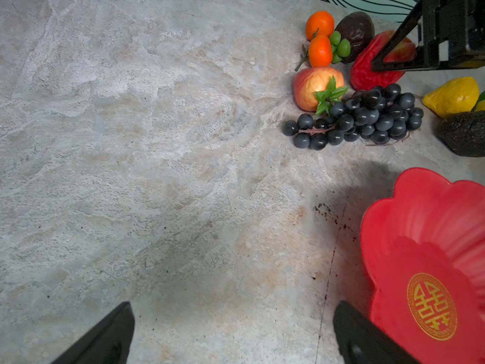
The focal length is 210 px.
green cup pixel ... Not in this picture
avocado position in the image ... column 473, row 133
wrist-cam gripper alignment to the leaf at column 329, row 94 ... 12 cm to the right / 7 cm up
